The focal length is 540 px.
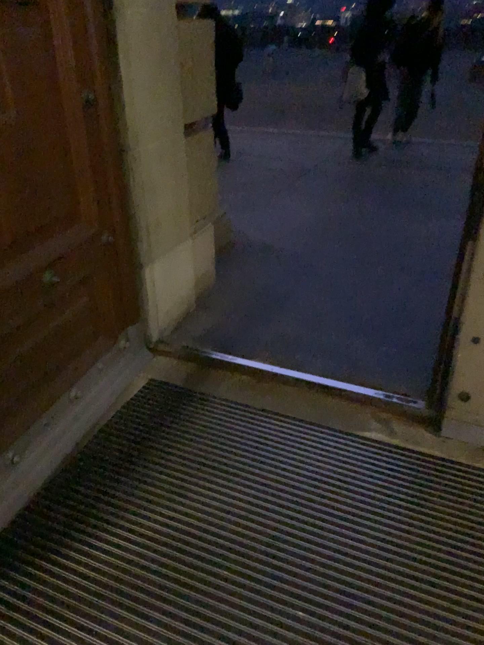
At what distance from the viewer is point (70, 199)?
1908 millimetres

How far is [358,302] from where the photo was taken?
3221 millimetres

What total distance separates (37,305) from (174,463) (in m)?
0.79

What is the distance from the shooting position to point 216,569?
1654 millimetres

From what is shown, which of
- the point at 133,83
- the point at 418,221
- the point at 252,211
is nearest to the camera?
the point at 133,83

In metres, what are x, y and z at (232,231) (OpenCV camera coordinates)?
(-0.07, -0.68, 4.35)

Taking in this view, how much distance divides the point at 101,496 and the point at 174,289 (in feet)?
3.96

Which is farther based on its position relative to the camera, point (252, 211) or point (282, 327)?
point (252, 211)

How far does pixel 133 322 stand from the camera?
8.36 ft

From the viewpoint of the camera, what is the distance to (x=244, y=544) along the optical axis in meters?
1.74

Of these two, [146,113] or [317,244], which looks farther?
[317,244]

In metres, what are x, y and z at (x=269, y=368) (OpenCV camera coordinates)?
(0.14, 0.25, 2.56)

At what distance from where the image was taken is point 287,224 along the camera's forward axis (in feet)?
14.8

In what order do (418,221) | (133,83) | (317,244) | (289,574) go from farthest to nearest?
1. (418,221)
2. (317,244)
3. (133,83)
4. (289,574)

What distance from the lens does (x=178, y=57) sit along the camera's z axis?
247 centimetres

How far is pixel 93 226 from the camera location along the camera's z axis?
2070 millimetres

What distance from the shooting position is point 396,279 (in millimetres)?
3502

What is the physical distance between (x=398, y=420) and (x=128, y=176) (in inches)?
60.3

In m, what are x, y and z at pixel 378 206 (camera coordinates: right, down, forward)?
(1.25, -0.99, 4.89)

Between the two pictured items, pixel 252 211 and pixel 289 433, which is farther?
pixel 252 211

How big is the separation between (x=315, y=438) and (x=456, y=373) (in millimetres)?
608

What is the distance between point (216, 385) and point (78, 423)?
658 millimetres

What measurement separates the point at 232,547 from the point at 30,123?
1.49 m
